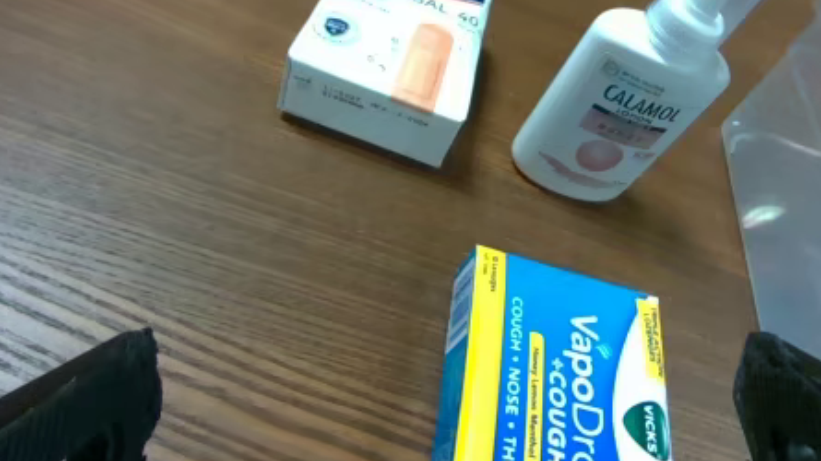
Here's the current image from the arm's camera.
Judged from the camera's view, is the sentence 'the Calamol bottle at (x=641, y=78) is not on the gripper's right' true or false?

false

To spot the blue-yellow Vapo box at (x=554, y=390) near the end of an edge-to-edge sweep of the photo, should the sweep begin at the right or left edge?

left

